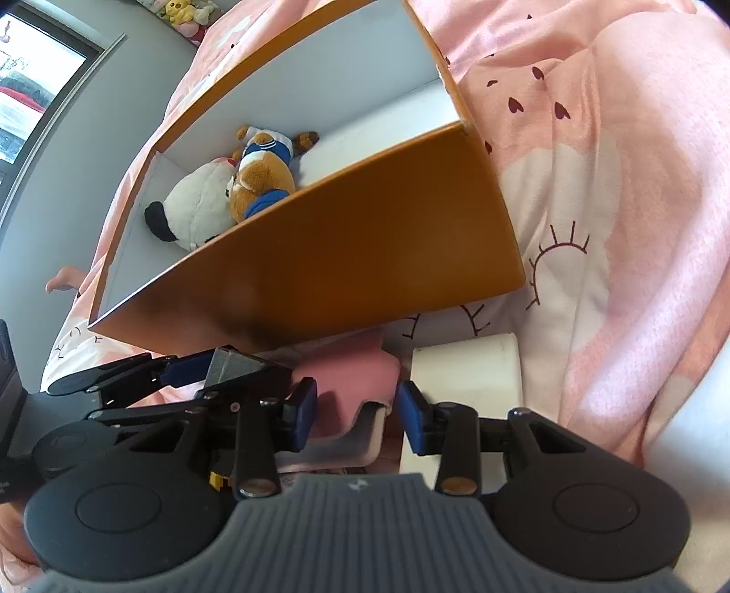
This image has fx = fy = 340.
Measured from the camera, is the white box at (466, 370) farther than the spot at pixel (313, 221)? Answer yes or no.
yes

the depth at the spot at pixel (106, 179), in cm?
109.1 centimetres

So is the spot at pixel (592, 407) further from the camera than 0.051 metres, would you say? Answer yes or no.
yes

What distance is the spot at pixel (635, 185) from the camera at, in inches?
4.0 inches

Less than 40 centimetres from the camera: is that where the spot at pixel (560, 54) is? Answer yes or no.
yes

